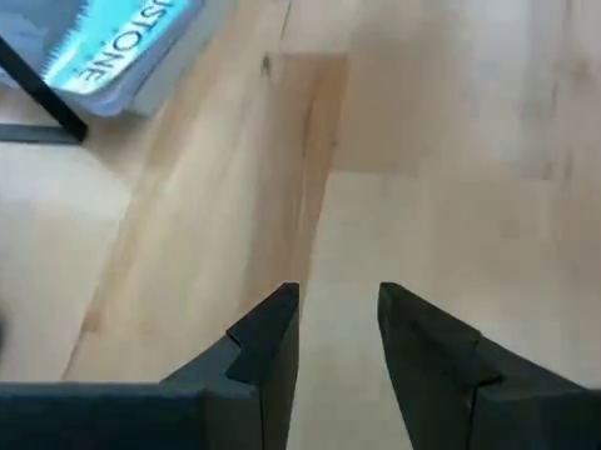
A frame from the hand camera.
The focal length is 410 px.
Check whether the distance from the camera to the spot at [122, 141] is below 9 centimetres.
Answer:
no
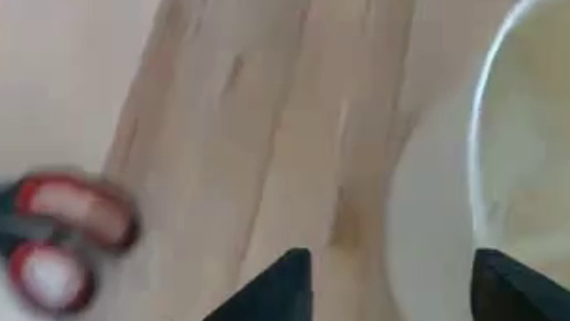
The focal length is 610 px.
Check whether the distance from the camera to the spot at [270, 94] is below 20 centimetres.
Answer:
no
